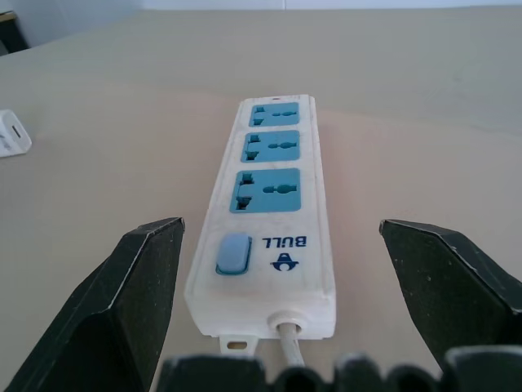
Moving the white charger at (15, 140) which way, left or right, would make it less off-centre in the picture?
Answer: right
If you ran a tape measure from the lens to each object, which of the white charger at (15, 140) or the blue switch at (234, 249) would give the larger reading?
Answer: the white charger
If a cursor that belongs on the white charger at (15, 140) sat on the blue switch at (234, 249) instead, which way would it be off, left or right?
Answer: right
